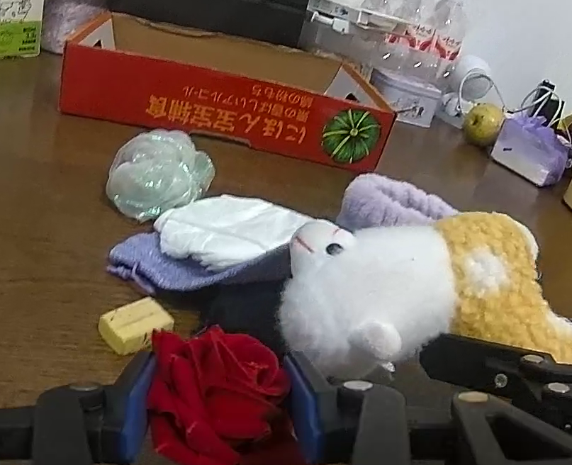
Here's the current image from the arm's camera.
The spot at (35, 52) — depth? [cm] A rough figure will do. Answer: 62 centimetres
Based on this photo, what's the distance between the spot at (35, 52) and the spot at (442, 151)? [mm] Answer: 574 millimetres
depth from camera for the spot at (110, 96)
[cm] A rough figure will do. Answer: 46 centimetres
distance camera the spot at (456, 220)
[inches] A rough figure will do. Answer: 9 inches
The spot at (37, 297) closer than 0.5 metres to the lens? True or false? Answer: true
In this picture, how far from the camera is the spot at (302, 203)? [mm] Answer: 440 millimetres
